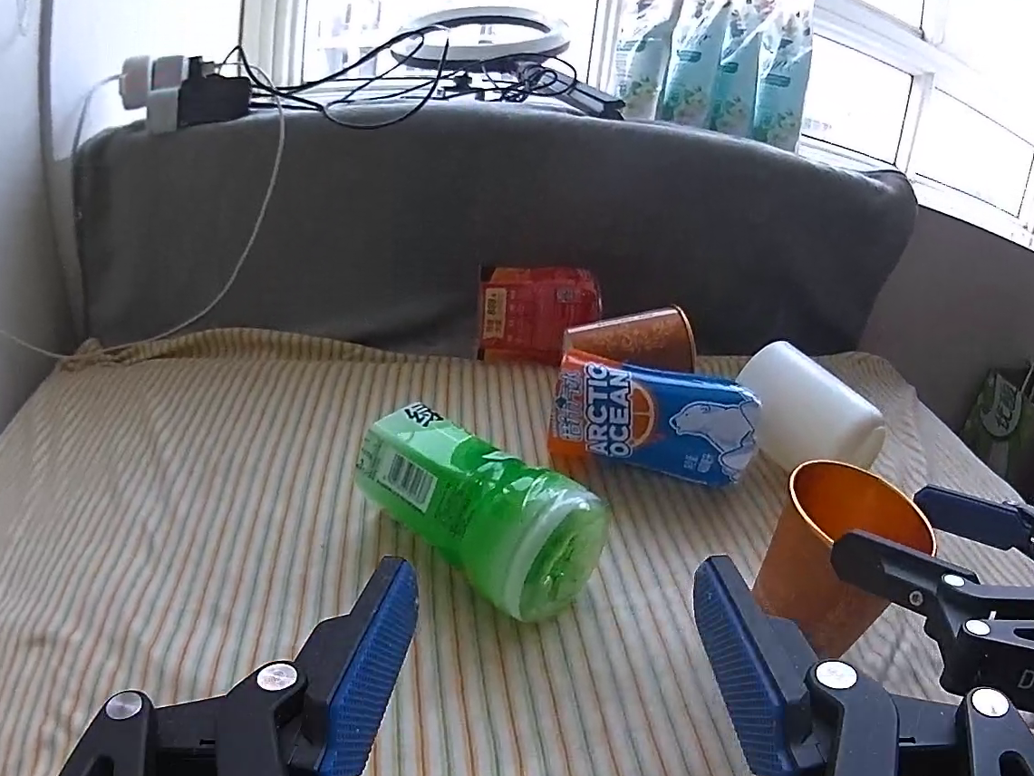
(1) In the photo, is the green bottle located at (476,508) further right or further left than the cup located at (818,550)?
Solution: left
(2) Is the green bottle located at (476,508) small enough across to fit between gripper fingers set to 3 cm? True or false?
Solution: False.
